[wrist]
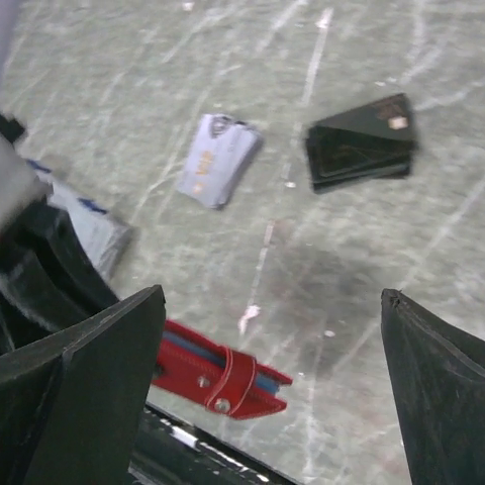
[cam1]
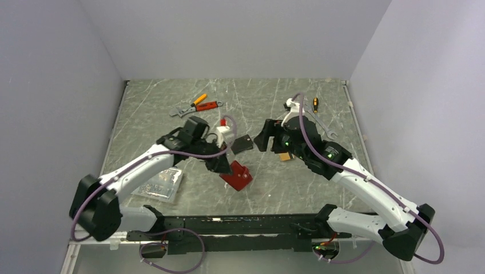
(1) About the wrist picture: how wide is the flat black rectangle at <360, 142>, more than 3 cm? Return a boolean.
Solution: True
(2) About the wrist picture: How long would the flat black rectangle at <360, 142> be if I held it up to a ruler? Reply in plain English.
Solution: End to end, the flat black rectangle at <360, 142> spans about 9.8 cm.
